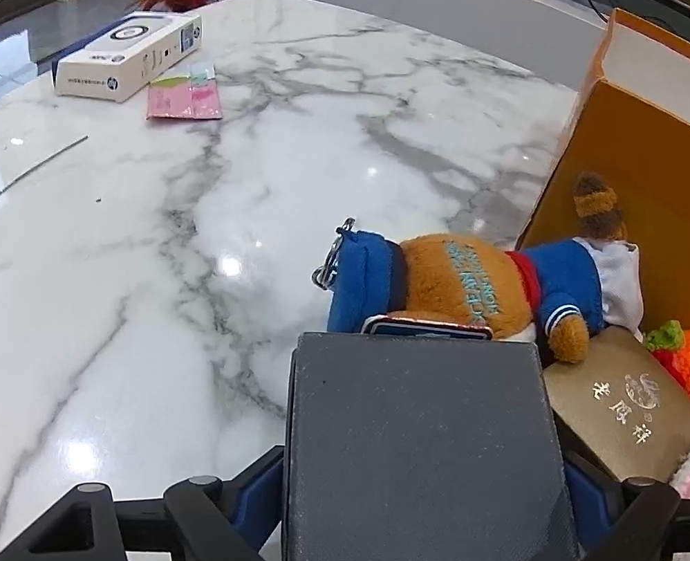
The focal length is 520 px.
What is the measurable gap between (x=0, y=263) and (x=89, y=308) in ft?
0.23

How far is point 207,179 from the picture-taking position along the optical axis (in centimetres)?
28.4

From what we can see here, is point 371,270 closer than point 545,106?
Yes

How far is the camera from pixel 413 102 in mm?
382

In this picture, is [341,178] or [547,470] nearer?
[547,470]

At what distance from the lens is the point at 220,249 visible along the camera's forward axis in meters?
0.25

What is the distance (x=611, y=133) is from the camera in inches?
7.22

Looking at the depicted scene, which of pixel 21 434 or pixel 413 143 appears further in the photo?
pixel 413 143

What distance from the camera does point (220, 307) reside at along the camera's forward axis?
223 millimetres

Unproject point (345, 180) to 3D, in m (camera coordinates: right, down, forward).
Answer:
(-0.001, -0.058, 0.297)

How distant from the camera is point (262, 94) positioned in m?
0.36

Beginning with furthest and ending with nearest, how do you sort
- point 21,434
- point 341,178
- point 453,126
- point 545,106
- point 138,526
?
point 545,106 → point 453,126 → point 341,178 → point 21,434 → point 138,526

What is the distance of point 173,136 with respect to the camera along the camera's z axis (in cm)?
31.3

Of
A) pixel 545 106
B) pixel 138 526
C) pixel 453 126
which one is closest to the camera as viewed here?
pixel 138 526

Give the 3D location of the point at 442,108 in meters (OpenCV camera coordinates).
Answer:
(0.072, -0.135, 0.381)

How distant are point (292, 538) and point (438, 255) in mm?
112

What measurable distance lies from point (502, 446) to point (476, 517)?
1.9cm

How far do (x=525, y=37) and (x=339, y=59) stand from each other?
109.5 centimetres

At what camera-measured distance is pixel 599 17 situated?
3.990ft

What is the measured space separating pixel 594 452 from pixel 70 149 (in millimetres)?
332

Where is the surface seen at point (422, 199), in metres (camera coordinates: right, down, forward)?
(0.044, -0.047, 0.294)

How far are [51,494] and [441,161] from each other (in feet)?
0.93

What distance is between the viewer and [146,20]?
1.244 feet
